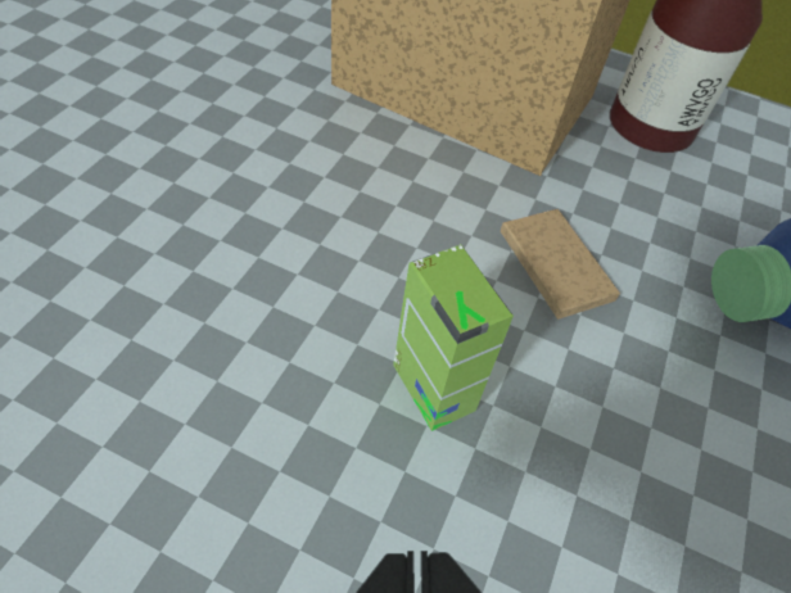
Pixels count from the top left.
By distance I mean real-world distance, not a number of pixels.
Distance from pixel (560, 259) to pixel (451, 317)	11.1 centimetres
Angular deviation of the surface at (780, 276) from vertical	62°
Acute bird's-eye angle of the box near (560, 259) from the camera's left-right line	68°
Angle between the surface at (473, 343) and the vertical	0°
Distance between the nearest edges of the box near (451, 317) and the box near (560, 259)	5.4 centimetres
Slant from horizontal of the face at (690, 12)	60°
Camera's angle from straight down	37°
